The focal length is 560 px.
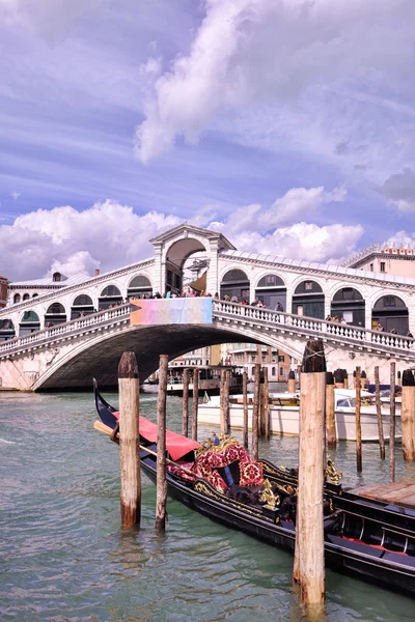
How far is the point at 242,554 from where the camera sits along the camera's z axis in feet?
15.9

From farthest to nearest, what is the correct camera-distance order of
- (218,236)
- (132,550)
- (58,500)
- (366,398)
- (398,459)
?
(218,236) → (366,398) → (398,459) → (58,500) → (132,550)

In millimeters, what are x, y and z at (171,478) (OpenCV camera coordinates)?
(-382, 1788, 5977)

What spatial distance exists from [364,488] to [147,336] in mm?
15791

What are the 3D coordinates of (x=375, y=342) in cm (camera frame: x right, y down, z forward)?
(472, 89, 1578)

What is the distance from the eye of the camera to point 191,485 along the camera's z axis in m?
5.72

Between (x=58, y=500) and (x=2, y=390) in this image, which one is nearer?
(x=58, y=500)

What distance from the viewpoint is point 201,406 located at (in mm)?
13820

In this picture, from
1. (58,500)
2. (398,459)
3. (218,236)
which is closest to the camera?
(58,500)

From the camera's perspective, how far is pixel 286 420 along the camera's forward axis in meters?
11.6

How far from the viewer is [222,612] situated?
386 cm

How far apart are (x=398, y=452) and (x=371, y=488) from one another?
186 inches

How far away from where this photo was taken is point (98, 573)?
14.5ft

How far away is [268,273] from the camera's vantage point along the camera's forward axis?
20.7 metres

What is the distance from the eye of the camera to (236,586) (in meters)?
4.26

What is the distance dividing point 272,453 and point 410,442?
7.50ft

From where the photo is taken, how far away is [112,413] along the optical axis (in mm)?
7660

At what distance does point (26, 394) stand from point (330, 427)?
13.7m

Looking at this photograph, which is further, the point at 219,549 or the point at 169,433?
the point at 169,433

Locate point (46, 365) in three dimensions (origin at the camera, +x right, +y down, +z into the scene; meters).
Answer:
(-6.00, 2.03, 20.83)

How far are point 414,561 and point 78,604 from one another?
236cm

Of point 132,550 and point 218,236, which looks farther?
point 218,236

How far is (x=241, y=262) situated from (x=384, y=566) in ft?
57.6
